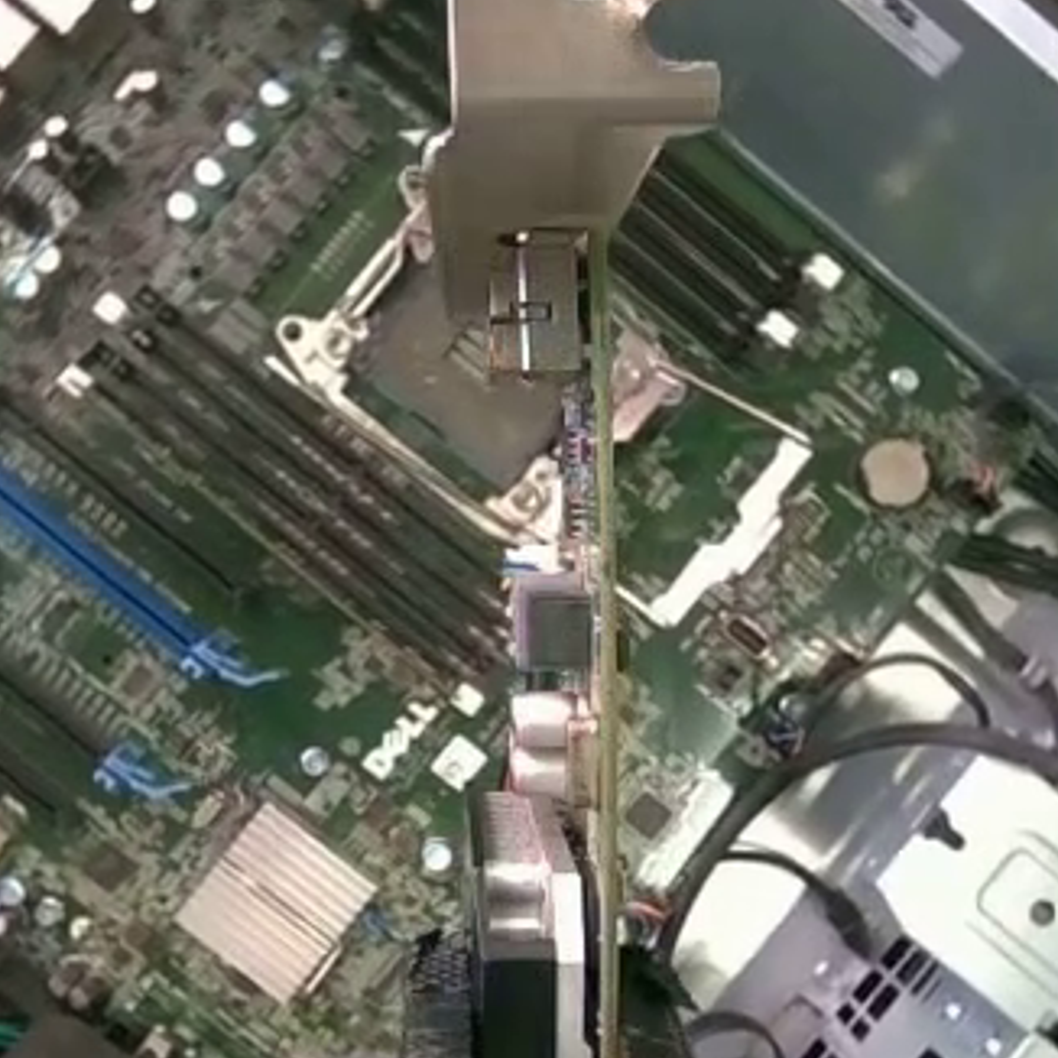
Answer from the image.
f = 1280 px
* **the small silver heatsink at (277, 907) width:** 4 centimeters
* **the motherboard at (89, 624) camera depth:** 37 centimeters
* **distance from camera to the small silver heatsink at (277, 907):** 36 centimeters
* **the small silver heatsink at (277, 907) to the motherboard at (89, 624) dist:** 10 centimeters
